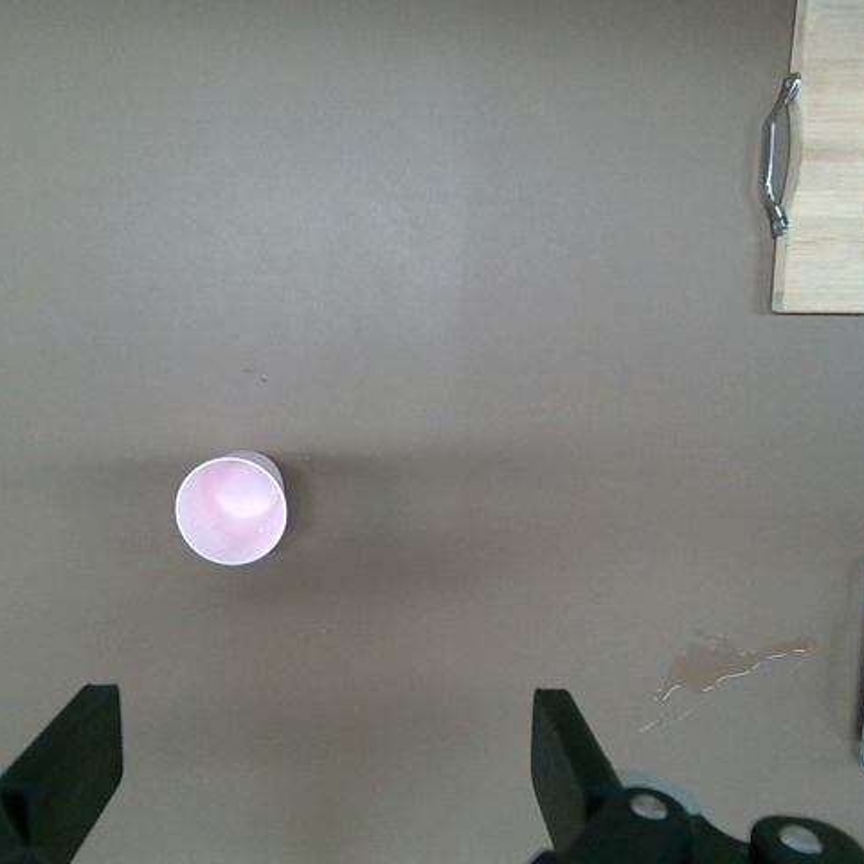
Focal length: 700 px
Q1. Left or right of the gripper: the cup? Use a full sentence.
A1. To grasp the cup, the jaws have to slide left.

